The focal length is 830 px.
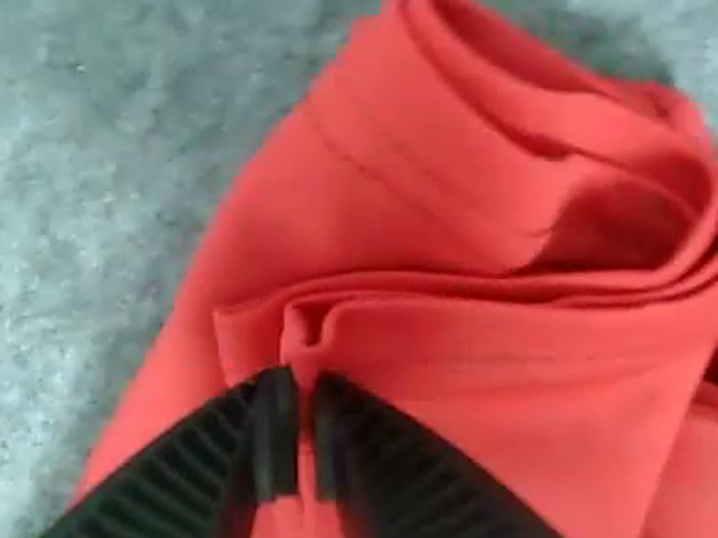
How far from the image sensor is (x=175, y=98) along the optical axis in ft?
0.482

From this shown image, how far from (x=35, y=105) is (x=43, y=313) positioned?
4.0 cm

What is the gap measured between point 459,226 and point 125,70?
0.066 metres

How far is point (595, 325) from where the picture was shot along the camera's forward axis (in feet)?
0.421

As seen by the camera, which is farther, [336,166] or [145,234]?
[145,234]

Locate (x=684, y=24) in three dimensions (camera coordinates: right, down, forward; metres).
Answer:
(0.055, -0.041, 0.140)

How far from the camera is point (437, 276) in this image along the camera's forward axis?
13.2 cm

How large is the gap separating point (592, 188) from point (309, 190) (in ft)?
0.145

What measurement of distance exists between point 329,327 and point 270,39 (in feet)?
0.169

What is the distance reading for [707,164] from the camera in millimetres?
122

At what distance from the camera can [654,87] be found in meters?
0.139

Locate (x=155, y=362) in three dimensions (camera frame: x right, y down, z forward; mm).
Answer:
(-37, 17, 149)

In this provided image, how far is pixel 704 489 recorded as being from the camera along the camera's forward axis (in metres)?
0.142

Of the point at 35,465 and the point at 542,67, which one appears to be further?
the point at 35,465

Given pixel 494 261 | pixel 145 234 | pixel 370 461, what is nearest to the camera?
pixel 370 461

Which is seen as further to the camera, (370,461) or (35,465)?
(35,465)

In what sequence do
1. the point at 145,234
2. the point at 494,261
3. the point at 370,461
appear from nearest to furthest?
the point at 370,461, the point at 494,261, the point at 145,234

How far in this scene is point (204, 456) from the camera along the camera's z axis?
109 millimetres

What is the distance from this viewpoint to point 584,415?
13.5 centimetres

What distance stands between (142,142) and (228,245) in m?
0.028

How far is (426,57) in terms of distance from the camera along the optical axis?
12.2 cm

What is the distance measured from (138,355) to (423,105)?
77 millimetres

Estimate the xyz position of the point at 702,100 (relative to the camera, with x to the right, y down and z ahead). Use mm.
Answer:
(59, -29, 144)
